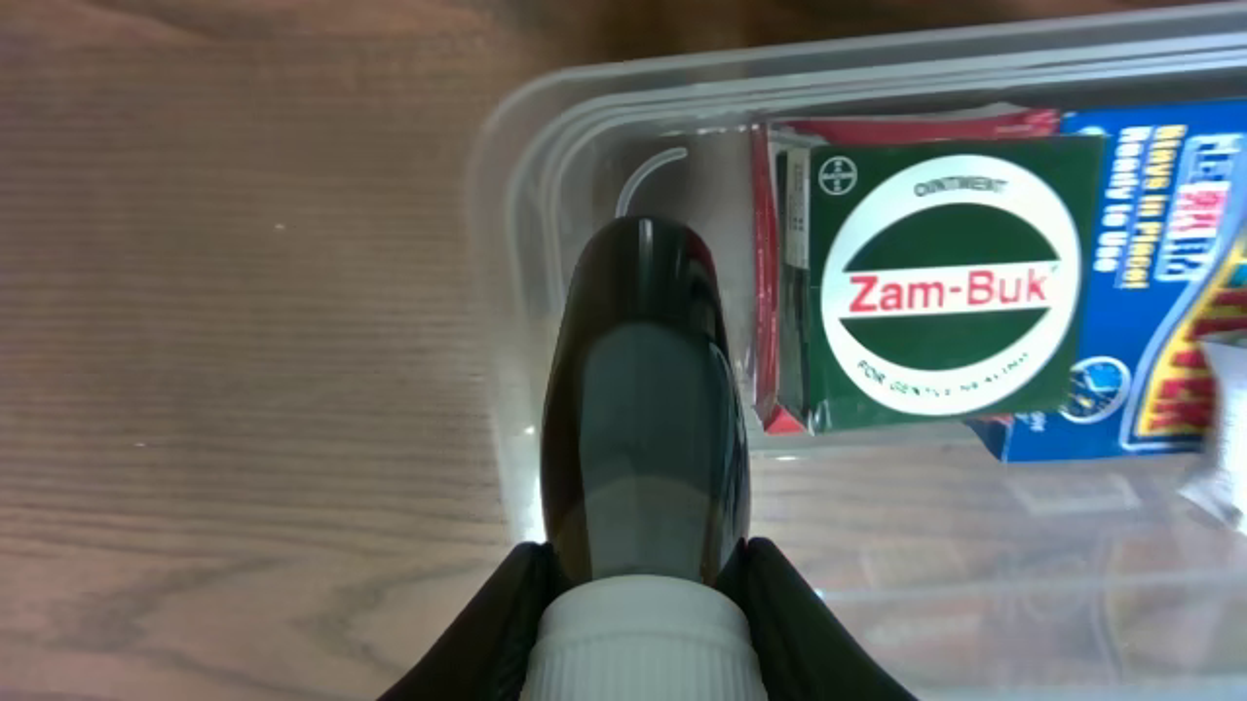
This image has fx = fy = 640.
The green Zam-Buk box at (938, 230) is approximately 63 millimeters in width.
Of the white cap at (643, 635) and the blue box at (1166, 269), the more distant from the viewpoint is the blue box.
